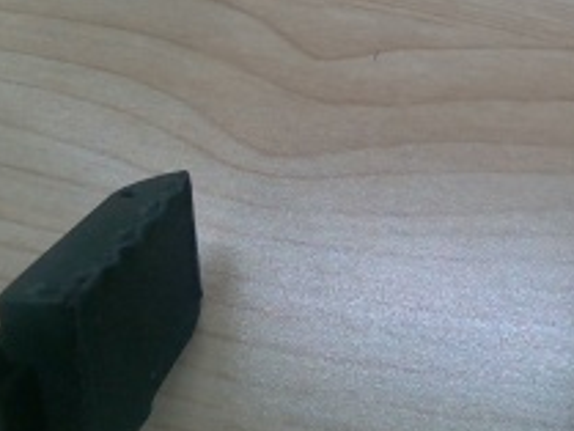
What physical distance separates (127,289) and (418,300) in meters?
0.051

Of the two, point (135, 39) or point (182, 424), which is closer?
point (182, 424)

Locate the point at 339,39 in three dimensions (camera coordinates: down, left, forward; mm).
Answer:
(-38, -12, 128)

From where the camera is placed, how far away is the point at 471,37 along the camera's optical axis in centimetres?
12.4

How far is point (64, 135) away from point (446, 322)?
0.083 metres

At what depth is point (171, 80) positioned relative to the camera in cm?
12.9

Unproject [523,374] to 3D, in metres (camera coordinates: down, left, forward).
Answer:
(0.026, -0.039, 0.095)

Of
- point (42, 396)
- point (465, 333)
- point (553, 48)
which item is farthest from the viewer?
point (553, 48)

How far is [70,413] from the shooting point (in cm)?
6.8

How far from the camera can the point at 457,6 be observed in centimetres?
12.8

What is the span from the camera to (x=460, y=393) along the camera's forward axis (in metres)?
0.096

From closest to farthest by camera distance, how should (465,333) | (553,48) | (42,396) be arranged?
(42,396) < (465,333) < (553,48)

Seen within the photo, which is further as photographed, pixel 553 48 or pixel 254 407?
pixel 553 48

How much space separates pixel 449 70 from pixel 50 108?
0.272ft

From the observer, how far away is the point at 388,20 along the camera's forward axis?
0.129m

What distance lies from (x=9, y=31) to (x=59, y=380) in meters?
0.102

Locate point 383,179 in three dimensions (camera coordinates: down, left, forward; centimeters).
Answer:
(-0.7, -1.9, 11.3)

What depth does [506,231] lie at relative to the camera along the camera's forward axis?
105mm

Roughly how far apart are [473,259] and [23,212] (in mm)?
84

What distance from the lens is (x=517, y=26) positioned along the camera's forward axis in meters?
0.124

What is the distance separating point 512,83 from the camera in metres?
0.118

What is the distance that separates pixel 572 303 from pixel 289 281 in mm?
50

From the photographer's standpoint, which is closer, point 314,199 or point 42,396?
point 42,396
